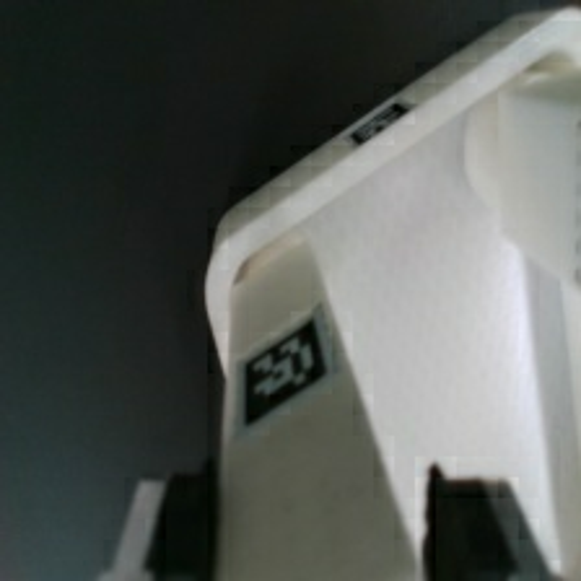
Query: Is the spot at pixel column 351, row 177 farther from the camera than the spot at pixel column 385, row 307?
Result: no
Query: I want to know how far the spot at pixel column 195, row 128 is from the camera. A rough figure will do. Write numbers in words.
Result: seventeen centimetres
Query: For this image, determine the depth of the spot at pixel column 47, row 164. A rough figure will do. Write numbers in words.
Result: seventeen centimetres
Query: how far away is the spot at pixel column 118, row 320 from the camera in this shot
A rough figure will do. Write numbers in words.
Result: eighteen centimetres
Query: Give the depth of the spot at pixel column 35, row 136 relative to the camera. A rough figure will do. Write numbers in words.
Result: seventeen centimetres
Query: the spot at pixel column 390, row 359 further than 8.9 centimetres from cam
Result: yes
